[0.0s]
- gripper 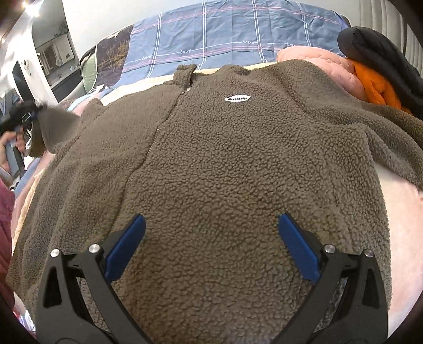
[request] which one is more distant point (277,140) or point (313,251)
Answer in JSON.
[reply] {"value": "point (277,140)"}
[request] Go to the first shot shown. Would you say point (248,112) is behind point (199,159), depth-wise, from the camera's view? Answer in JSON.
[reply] {"value": true}
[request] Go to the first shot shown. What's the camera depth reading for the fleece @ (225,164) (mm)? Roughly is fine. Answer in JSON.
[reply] {"value_mm": 151}
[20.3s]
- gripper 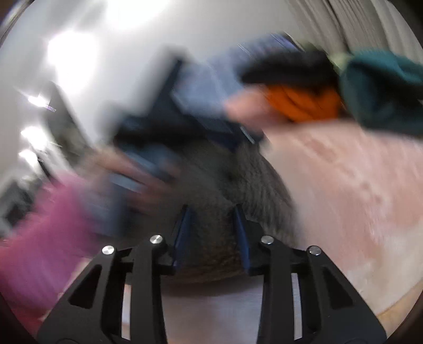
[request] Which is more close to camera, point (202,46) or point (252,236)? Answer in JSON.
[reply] {"value": "point (252,236)"}
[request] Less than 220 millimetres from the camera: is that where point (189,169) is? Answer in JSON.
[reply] {"value": true}
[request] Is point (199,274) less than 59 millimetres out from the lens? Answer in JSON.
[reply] {"value": false}
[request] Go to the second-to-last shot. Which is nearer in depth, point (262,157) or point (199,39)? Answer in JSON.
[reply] {"value": "point (262,157)"}
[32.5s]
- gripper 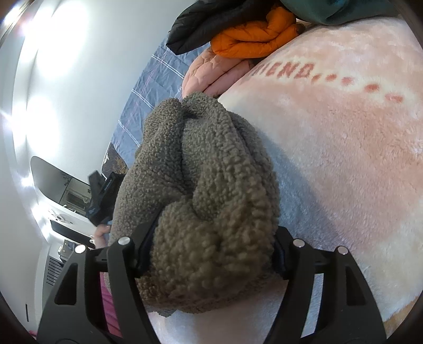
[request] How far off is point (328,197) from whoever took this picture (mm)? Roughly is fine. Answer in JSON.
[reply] {"value_mm": 92}
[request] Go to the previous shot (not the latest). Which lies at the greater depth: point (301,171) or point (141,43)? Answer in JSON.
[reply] {"value": "point (141,43)"}
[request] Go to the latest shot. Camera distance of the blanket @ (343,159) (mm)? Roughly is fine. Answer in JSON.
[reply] {"value_mm": 86}
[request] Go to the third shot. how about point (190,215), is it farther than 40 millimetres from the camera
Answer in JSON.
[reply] {"value": true}
